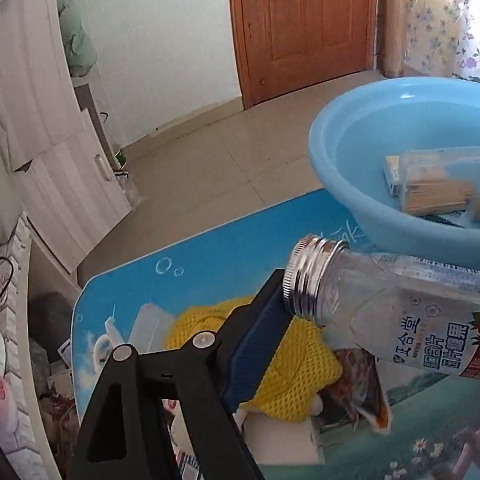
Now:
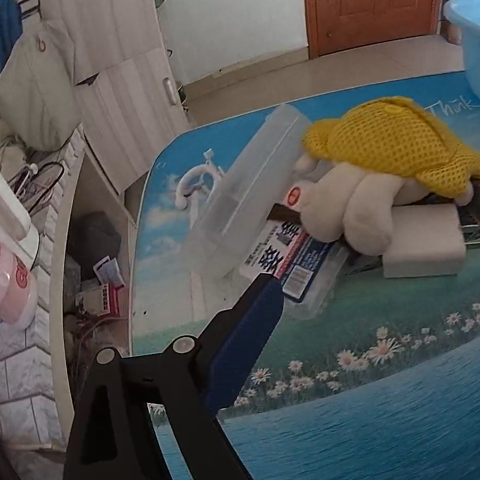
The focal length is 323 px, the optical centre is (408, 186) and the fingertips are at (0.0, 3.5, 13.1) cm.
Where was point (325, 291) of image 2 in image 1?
out of view
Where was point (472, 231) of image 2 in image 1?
[333, 426]
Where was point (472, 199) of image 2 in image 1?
[323, 410]
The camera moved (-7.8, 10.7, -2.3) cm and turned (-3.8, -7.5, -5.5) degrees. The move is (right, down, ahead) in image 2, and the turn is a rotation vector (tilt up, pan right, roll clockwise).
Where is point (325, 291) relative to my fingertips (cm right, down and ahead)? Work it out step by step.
Match in image 1: out of view, so can't triangulate
Estimated depth ≈ 14.9 cm
Right of the camera ≈ -4.1 cm
Down from the camera ≈ 5.2 cm
Offset = (right, down, depth) - fingertips = (-4.1, 5.2, 14.9) - (0.0, 3.5, 13.1) = (-4.1, 1.7, 1.8) cm
Between the fingers? no
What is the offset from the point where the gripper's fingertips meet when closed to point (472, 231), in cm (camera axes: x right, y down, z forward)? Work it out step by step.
Match in image 1: (333, 426)
Lens distortion: too large to triangulate
Estimated depth ≈ 19.9 cm
Right of the camera = (x - centre x) × depth / focal length = (472 - 408) × 19.9 / 323 = 3.9 cm
Down from the camera = (y - centre y) × depth / focal length = (231 - 186) × 19.9 / 323 = 2.8 cm
Offset = (right, down, depth) - fingertips = (3.9, 2.8, 19.9) - (0.0, 3.5, 13.1) = (3.9, -0.7, 6.8) cm
Between the fingers? no
